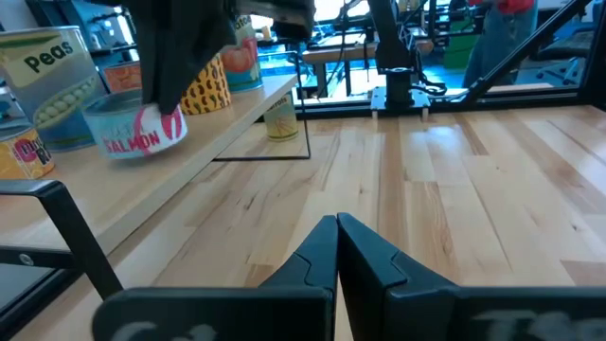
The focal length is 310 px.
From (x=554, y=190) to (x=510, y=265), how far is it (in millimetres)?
161

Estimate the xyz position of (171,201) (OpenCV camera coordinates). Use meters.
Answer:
(-0.206, 0.042, 0.470)

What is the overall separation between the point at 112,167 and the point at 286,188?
263mm

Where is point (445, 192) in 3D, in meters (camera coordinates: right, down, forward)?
(0.183, 0.025, 0.401)

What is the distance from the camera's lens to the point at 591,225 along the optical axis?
12.47 inches

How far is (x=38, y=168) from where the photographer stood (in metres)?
0.222

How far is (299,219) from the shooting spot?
39.0 centimetres

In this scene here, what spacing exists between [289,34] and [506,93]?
632 mm

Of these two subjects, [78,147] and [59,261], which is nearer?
[59,261]

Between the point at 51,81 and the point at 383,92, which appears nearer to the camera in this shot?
the point at 51,81

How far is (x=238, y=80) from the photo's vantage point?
0.396 metres

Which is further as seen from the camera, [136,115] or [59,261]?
[136,115]

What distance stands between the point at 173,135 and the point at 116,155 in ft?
0.128

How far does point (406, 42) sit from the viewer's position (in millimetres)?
599

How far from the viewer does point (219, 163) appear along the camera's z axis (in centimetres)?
57.5

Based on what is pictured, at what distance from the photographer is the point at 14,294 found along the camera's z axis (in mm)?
312

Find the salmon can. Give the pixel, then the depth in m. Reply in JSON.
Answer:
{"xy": [143, 131], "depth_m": 0.201}

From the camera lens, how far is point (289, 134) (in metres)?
0.636
